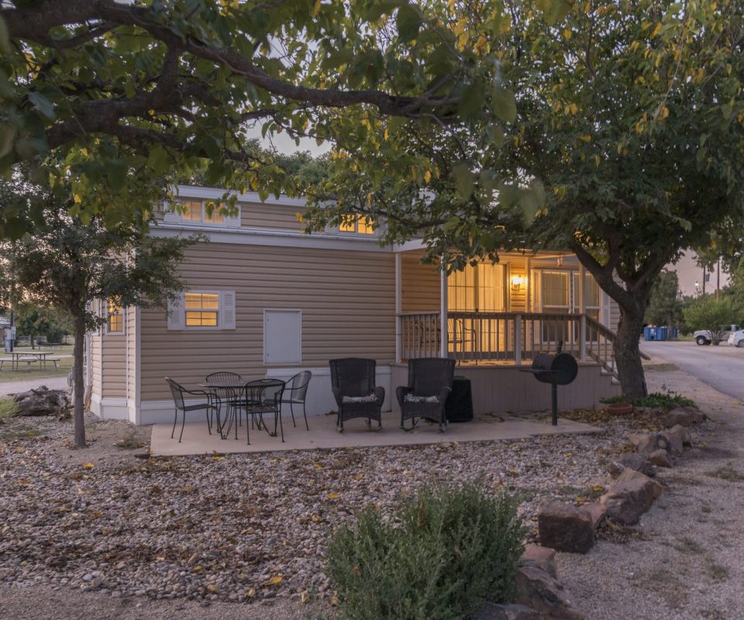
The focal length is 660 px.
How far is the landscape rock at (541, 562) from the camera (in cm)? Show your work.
Edge pixels: (520, 557), (556, 572)
True size ≈ 22.1 cm
Size in the image = √((556 − 520)² + (572 − 557)²) = 39 px
Distance = focal length × true size ÷ size in the image = 660 × 22.1 ÷ 39 = 374.0 cm
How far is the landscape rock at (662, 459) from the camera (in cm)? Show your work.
Edge pixels: (648, 458), (671, 458)
True size ≈ 24.7 cm
Size in the image = 671 − 648 = 23 px
Distance = focal length × true size ÷ size in the image = 660 × 24.7 ÷ 23 = 708.8 cm
